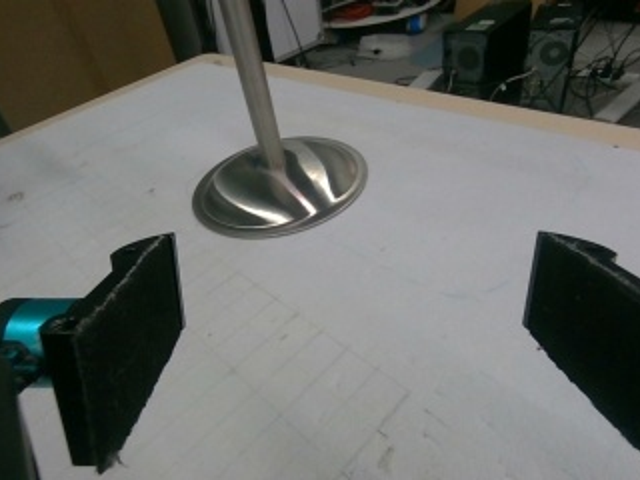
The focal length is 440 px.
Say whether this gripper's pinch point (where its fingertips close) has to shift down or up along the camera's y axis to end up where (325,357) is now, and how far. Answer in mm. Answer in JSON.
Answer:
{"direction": "down", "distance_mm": 53}

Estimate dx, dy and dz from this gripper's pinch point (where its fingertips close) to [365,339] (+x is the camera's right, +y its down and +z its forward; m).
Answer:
(0.018, 0.045, 0.115)

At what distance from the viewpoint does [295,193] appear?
0.33 metres

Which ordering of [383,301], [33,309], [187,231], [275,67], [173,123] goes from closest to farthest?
[33,309]
[383,301]
[187,231]
[173,123]
[275,67]

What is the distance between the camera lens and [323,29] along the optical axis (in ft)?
8.90

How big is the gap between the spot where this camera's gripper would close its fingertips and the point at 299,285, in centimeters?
15.5

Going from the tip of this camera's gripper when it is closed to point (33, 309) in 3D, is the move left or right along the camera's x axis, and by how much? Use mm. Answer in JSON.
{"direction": "left", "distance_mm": 54}

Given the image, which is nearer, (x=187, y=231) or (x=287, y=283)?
(x=287, y=283)

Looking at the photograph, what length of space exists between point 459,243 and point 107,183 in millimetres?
333

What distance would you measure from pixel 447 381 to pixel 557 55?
164.0 cm

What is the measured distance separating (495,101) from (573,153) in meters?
1.43

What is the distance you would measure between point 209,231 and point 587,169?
0.905 ft

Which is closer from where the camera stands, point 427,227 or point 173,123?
point 427,227

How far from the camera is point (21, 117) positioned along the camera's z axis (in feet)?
5.51

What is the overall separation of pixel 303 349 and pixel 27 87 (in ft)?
6.33

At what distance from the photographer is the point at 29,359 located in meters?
0.07

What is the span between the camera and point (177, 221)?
0.34 meters

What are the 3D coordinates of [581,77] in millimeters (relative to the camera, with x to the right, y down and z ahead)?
(1089, -681, 1835)

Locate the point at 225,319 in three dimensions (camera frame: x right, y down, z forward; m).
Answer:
(-0.056, 0.046, 0.254)

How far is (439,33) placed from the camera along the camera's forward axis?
8.965ft

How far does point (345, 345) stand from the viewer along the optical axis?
0.743 feet

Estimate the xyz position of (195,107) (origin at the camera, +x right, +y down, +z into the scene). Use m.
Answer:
(-0.157, -0.166, 0.538)

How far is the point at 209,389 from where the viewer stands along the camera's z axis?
21.8 centimetres

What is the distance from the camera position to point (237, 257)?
0.30m

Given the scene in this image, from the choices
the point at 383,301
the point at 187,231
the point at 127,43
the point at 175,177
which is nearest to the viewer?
the point at 383,301

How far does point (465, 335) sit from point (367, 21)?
9.362ft

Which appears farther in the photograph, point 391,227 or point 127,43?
point 127,43
